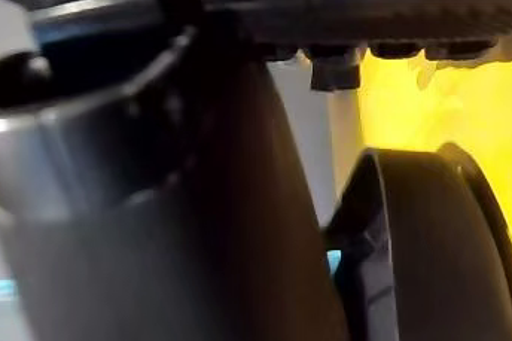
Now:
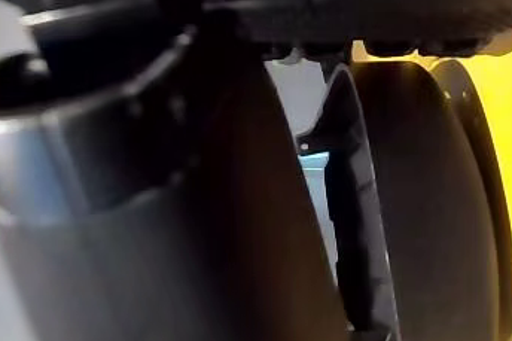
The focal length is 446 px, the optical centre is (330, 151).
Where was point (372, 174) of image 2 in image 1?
out of view
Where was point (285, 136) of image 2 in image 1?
on the gripper
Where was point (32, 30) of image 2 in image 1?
on the gripper
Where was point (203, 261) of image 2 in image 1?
on the gripper
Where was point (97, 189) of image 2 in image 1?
on the gripper
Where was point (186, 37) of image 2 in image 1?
on the gripper
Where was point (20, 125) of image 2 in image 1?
on the gripper
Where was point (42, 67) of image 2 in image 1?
on the gripper
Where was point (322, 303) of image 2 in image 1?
on the gripper
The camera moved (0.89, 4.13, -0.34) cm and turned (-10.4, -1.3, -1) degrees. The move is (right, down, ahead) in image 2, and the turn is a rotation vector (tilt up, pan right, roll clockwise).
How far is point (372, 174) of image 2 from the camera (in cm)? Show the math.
In image 1: out of view, so can't triangulate
Depth ≈ 16.0 cm
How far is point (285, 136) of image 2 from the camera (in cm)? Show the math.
In image 1: it moves with the camera, so can't triangulate
Depth ≈ 7.0 cm
